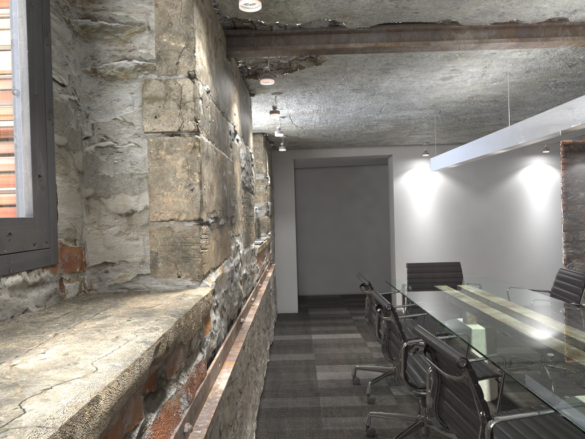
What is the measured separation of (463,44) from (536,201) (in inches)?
193

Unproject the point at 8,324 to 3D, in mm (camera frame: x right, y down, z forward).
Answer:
(-636, 236, 1134)

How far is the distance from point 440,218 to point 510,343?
4.54 meters

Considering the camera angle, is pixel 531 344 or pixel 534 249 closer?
pixel 531 344

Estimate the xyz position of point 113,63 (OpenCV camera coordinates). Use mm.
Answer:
(-559, -486, 1582)

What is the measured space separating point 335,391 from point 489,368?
1.36 meters

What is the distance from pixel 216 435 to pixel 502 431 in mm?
1101

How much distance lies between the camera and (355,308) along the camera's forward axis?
6837mm

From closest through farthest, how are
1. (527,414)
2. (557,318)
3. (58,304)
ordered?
(58,304)
(527,414)
(557,318)

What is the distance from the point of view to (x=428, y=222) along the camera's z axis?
661 cm

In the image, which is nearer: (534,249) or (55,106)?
(55,106)

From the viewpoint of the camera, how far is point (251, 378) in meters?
2.94

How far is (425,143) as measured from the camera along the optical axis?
6.38 meters

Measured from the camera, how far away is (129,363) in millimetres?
821

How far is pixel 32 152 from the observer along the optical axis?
128cm

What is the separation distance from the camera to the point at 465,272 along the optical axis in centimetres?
661

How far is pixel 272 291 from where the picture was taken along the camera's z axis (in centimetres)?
540

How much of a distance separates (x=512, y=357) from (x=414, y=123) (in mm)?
3312

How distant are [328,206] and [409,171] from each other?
1.73 metres

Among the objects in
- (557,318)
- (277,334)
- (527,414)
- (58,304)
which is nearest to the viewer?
(58,304)

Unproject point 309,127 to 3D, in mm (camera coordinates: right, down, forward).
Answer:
(172, -911, 5005)

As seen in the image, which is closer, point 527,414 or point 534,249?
point 527,414

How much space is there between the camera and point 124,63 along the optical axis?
1.59 m
